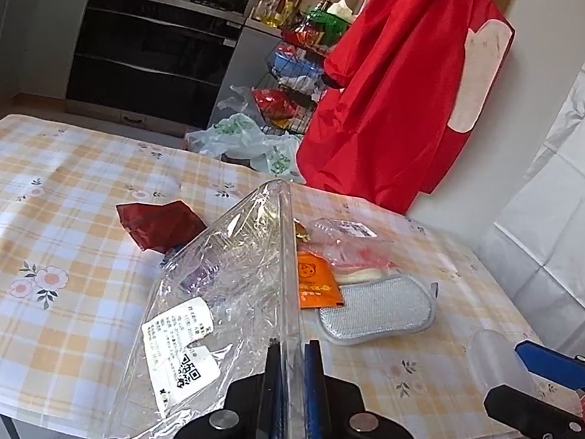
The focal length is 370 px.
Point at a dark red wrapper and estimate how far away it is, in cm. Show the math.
Location: (160, 228)
Opposite edges: (160, 204), (162, 254)
Apparent size = √((162 - 160)² + (254 - 204)²) = 50 px
Physical size ≈ 6.0 cm
Distance from the camera = focal length × physical size / apparent size = 370 × 6.0 / 50 = 44.4 cm
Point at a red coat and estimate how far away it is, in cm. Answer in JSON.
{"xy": [381, 139], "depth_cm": 74.6}
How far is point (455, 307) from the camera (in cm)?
63.2
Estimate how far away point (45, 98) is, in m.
1.644
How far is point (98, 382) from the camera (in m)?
0.271
